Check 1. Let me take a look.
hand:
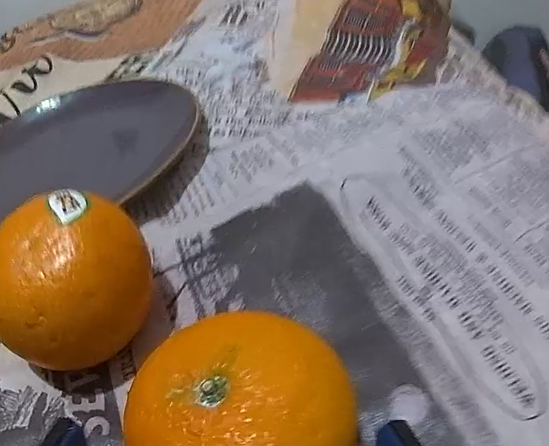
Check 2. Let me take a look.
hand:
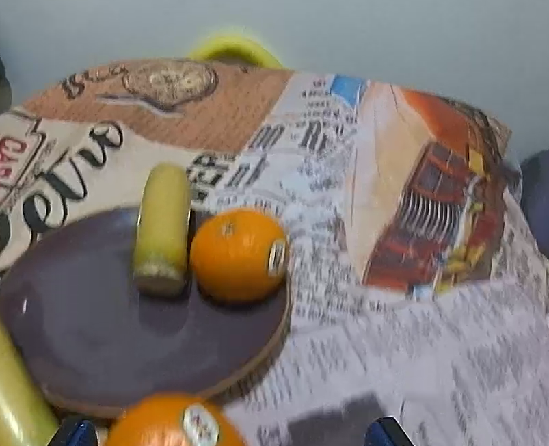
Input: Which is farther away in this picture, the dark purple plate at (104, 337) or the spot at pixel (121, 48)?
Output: the spot at pixel (121, 48)
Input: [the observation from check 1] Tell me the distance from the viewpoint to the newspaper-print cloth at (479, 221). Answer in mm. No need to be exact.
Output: about 183 mm
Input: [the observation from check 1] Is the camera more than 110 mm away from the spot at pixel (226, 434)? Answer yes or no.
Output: no
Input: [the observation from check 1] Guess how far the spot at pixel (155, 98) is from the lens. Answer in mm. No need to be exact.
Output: about 278 mm
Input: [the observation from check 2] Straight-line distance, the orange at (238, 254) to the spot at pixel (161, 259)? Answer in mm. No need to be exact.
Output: about 51 mm
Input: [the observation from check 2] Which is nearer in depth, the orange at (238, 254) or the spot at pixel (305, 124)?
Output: the orange at (238, 254)
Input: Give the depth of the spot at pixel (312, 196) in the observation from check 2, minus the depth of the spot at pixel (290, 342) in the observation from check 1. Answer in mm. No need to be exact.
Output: 283 mm
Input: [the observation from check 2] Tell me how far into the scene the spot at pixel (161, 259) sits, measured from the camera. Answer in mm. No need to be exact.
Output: about 260 mm
